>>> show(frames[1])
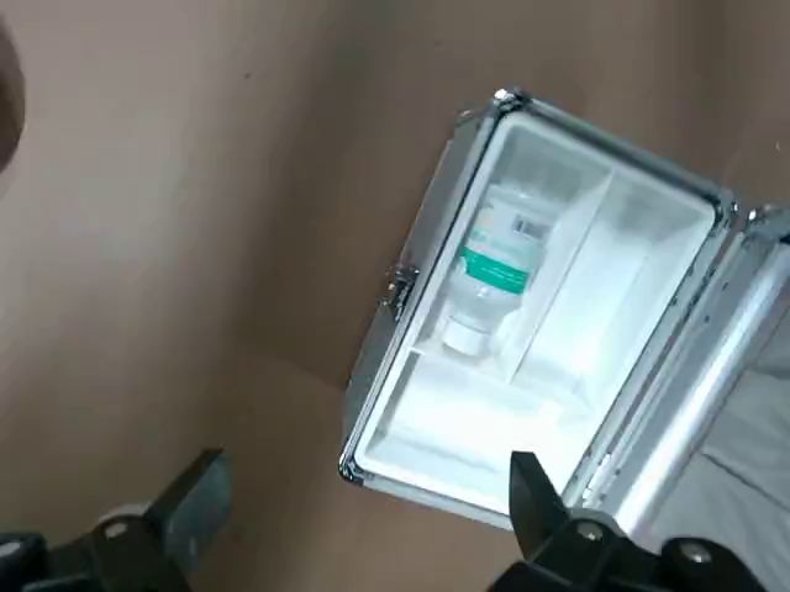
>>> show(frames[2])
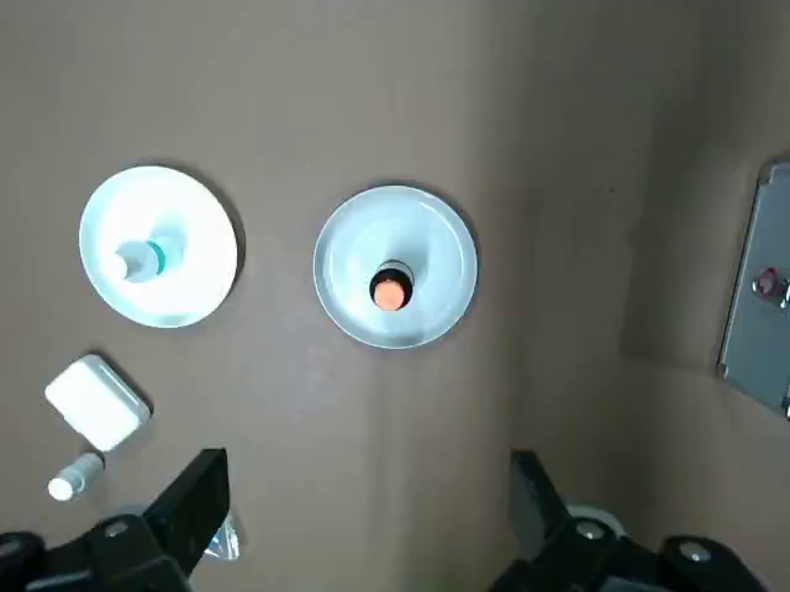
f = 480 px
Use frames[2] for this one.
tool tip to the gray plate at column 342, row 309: 0.410 meters
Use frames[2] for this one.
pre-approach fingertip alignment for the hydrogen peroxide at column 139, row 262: left by 0.270 meters; up by 0.049 meters
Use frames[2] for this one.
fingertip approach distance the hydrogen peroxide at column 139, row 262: 0.352 meters
